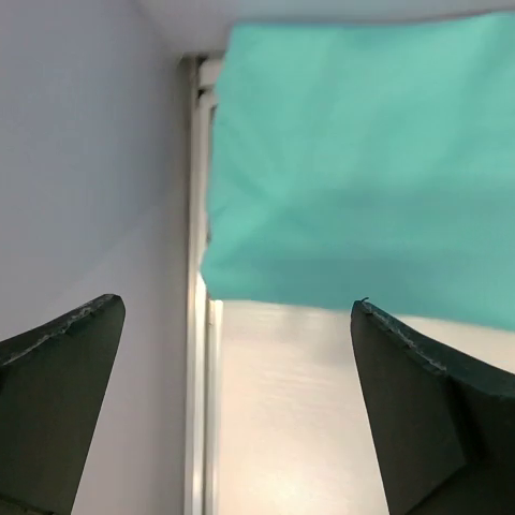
How far is the folded teal shirt at 380,173 displaced sideways from the gripper fingers (cm)?
9.7 centimetres right
Report the distance the folded teal shirt at 380,173 lies ahead of the fingertips along the gripper's heading. Use cm.
~15.9 centimetres
